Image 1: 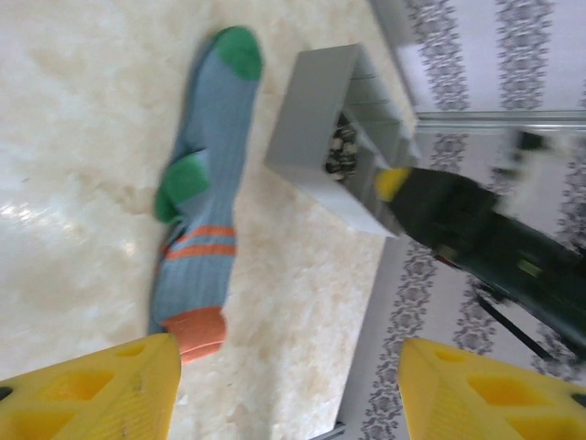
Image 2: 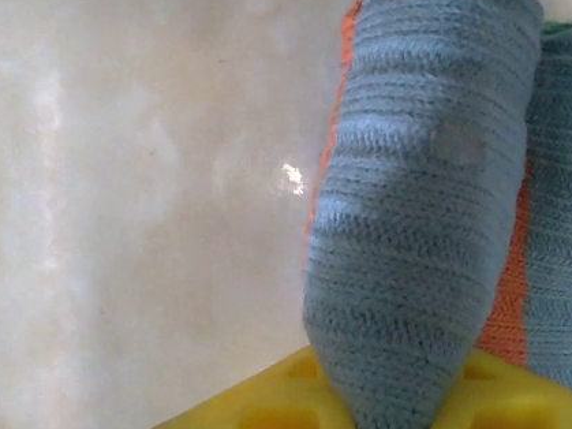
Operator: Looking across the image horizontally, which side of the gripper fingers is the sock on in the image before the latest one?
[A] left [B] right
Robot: A
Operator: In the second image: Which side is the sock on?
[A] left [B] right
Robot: B
